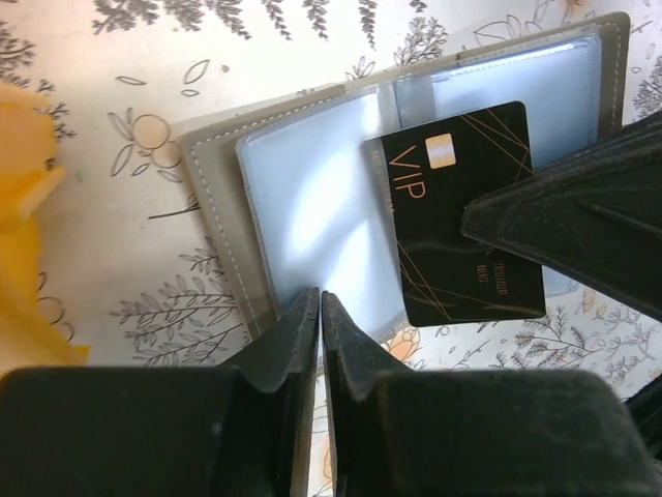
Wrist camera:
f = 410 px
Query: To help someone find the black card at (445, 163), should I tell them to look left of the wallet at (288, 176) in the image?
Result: No
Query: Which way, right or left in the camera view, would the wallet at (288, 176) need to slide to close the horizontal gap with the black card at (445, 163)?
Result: Right
